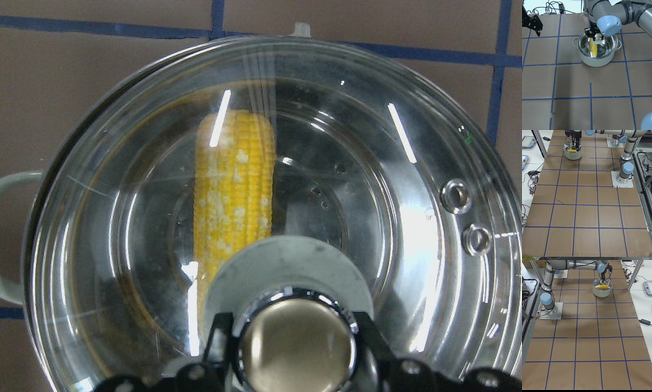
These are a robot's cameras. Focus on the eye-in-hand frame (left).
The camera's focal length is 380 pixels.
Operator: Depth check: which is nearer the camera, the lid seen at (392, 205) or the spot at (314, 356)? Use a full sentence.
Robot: Of the two, the lid seen at (392, 205) and the spot at (314, 356), the one nearest the camera is the spot at (314, 356).
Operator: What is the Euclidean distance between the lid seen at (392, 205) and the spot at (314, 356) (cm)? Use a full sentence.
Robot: The actual distance between the lid seen at (392, 205) and the spot at (314, 356) is close to 12.5 cm.
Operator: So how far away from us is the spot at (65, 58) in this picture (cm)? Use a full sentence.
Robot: Along the camera's viewing axis, the spot at (65, 58) is 30.2 cm out.
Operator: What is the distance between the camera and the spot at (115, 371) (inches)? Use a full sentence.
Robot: From where the picture was taken, the spot at (115, 371) is about 8.0 in away.
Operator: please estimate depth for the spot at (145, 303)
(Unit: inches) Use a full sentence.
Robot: The estimated depth of the spot at (145, 303) from the camera is 9.0 in.
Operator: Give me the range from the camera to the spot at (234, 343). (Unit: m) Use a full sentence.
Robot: The spot at (234, 343) appears at a camera distance of 0.130 m.
